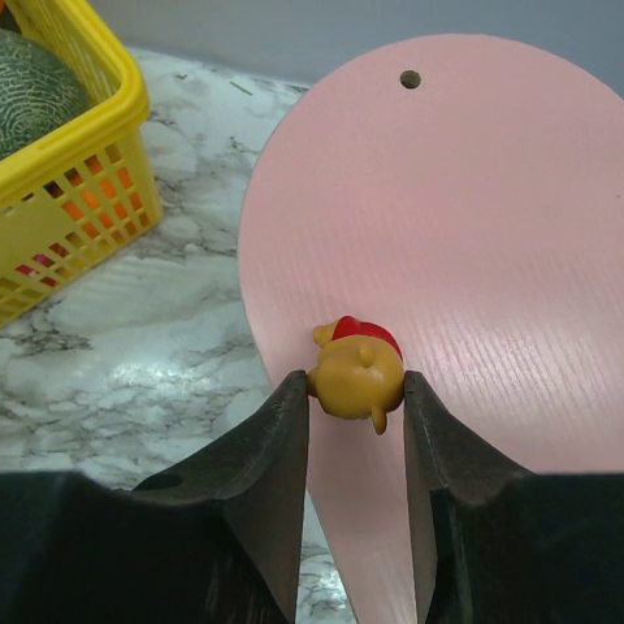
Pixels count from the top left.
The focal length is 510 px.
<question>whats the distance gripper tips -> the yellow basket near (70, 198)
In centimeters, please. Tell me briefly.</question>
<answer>32.3 centimetres from the fingertips.</answer>
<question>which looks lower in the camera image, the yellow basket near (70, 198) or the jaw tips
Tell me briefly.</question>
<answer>The jaw tips are lower in the camera image.</answer>
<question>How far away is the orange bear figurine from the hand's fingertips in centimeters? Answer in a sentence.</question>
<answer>I estimate 1.5 centimetres.</answer>
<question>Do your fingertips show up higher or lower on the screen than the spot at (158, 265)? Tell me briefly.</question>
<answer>The fingertips are lower in the picture.</answer>
